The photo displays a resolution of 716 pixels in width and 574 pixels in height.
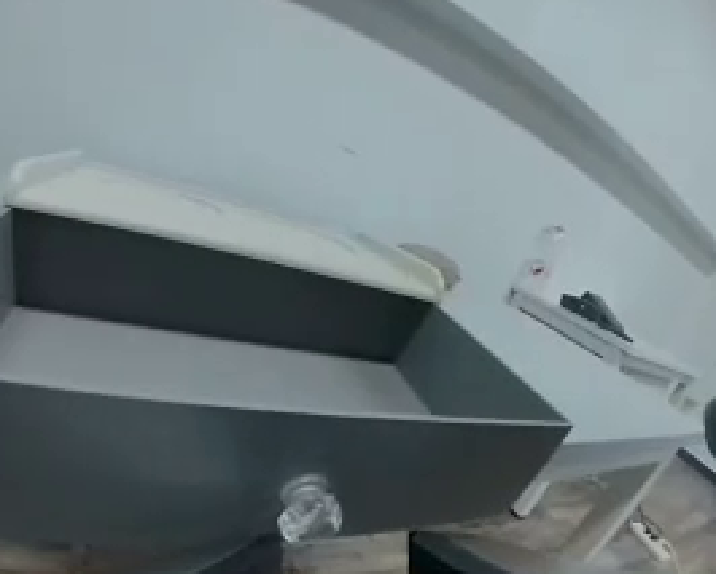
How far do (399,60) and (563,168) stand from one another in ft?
2.580

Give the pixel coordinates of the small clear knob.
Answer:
[305,513]

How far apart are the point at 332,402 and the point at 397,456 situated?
9.7 centimetres

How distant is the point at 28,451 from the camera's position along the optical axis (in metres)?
0.077

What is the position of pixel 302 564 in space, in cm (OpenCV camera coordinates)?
(-13.9, 67.2, 84.5)

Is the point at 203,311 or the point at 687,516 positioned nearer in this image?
the point at 203,311

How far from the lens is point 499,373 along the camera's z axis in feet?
0.631

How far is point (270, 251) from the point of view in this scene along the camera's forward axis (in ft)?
0.689

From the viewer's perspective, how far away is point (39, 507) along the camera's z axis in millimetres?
82

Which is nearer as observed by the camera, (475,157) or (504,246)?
(475,157)

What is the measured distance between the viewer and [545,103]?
54.27 inches

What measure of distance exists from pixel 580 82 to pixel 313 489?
156.0cm

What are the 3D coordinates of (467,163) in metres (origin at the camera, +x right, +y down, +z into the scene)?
(0.371, -0.432, 1.369)

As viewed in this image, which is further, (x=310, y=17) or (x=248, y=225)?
(x=310, y=17)

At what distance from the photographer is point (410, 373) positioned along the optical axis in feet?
0.840

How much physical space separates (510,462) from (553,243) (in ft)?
5.323

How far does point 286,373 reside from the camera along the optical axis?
0.220m

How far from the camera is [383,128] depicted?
1.235 m
